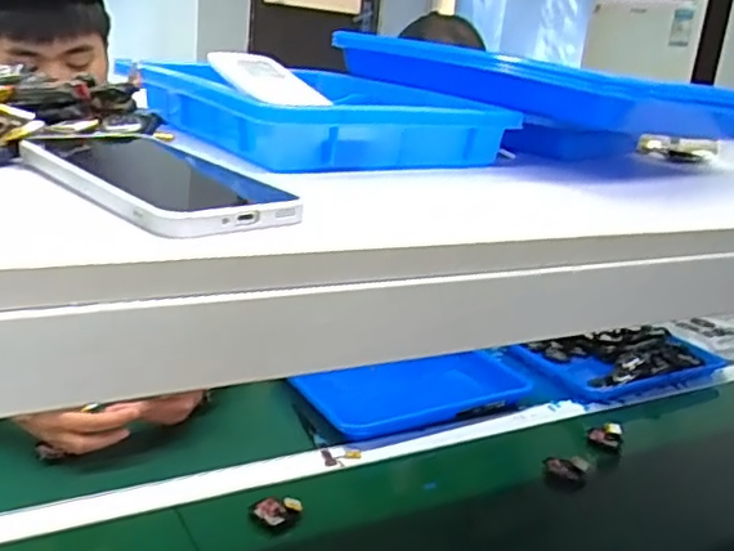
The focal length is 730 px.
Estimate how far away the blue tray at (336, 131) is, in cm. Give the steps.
Opposite edges: (148, 105), (521, 126)
Real size ≈ 30.1 cm
Size in pixels = √((521 - 148)² + (126 - 105)²) = 374 px
Depth = focal length · real size / size in pixels = 730 · 30.1 / 374 = 58.8 cm
